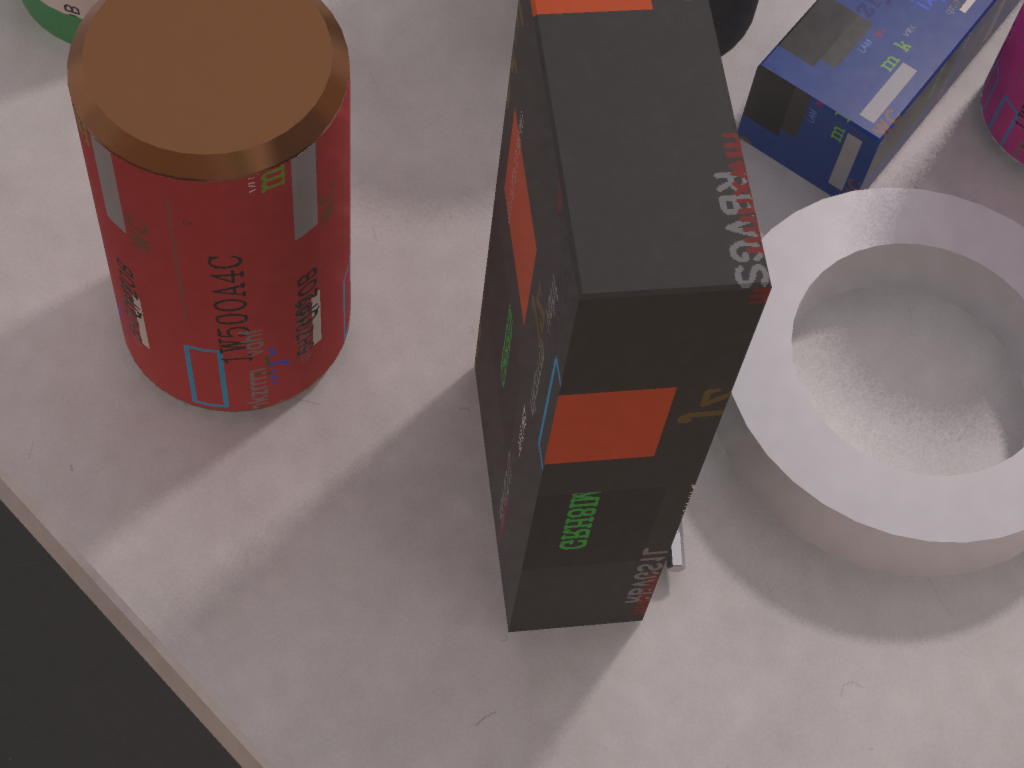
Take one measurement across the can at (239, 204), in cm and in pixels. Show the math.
Real span ≈ 6.4 cm
Opposite edges: (95, 206), (350, 204)
Span in pixels = √((350 − 95)² + (206 − 204)²) = 255 px
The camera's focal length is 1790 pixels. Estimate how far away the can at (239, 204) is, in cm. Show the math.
Distance from the camera = focal length × real span ÷ span in pixels = 1790 × 6.4 ÷ 255 = 44.9 cm
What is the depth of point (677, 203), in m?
0.345
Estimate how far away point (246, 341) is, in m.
0.474
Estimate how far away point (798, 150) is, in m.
0.558
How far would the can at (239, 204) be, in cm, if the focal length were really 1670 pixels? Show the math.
Distance from the camera = focal length × real span ÷ span in pixels = 1670 × 6.4 ÷ 255 = 41.9 cm
